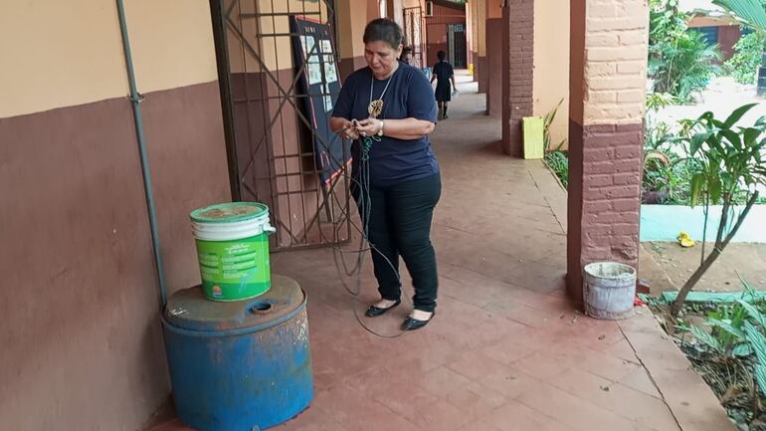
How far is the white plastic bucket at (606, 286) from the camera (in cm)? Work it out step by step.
Opposite edges: (609, 261), (609, 319)
Real span ≈ 33.0 cm
Span in pixels = 319 − 261 = 58 px
Focal length ≈ 650 px
Depth = focal length × real span / span in pixels = 650 × 33.0 / 58 = 369.8 cm
